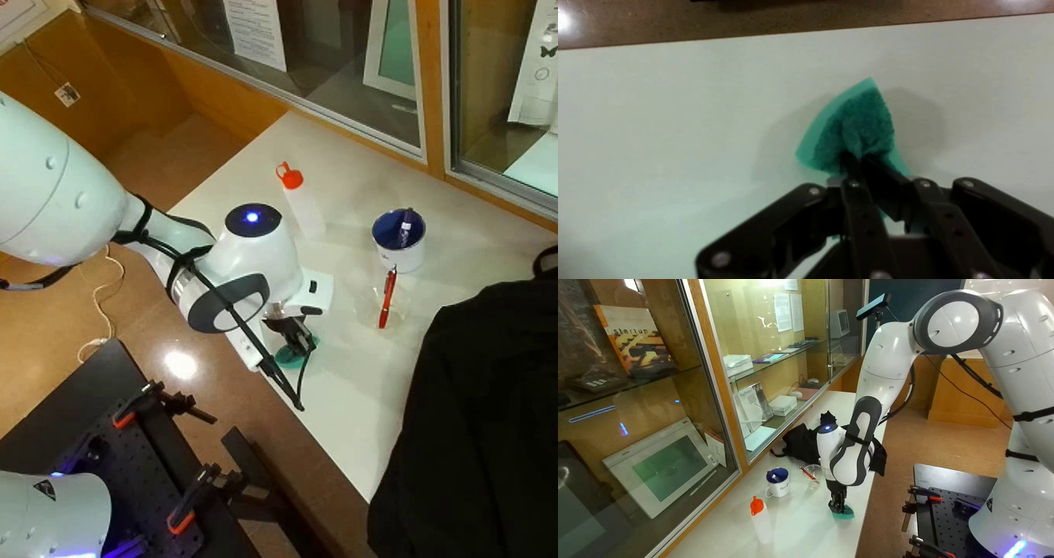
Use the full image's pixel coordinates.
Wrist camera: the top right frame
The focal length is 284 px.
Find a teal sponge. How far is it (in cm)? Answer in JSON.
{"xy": [860, 120], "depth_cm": 16.5}
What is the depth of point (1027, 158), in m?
0.188
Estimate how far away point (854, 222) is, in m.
0.094
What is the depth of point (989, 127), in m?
0.183
